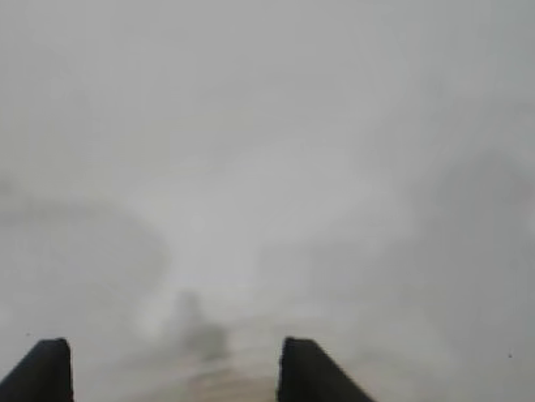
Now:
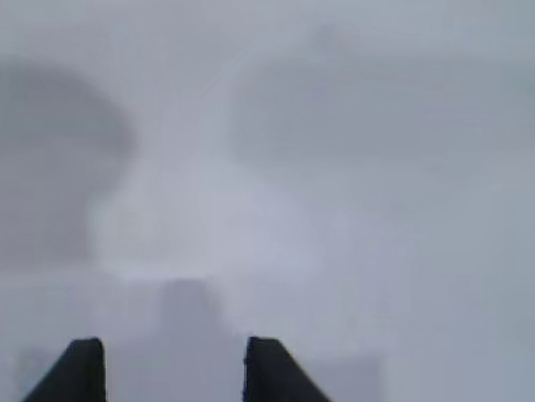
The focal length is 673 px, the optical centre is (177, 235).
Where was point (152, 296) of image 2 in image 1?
out of view
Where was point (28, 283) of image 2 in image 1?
out of view
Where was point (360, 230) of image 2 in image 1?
out of view
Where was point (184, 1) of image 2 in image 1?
out of view
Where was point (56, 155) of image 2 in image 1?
out of view
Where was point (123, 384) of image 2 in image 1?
out of view
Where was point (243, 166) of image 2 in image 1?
out of view
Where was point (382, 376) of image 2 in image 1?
out of view
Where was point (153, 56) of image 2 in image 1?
out of view
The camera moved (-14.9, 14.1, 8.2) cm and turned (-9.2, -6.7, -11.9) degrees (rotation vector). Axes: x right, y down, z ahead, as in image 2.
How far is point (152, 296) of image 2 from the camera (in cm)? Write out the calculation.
In image 1: out of view, so can't triangulate
Depth by eye ~ 21.4 cm
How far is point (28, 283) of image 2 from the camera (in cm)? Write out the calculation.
In image 1: out of view, so can't triangulate
Depth by eye ~ 21.7 cm
